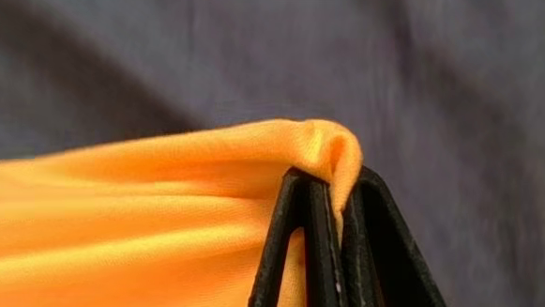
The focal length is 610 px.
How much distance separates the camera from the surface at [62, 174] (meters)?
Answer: From the lens, the surface at [62, 174] is about 0.152 meters away.
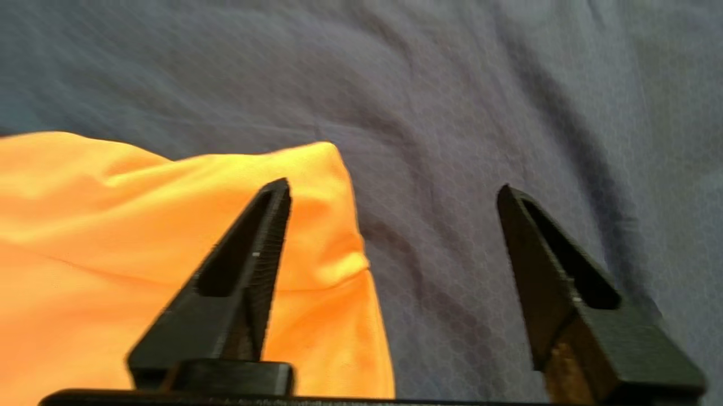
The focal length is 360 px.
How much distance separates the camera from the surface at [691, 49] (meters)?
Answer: From the lens, the surface at [691, 49] is about 0.243 meters away.
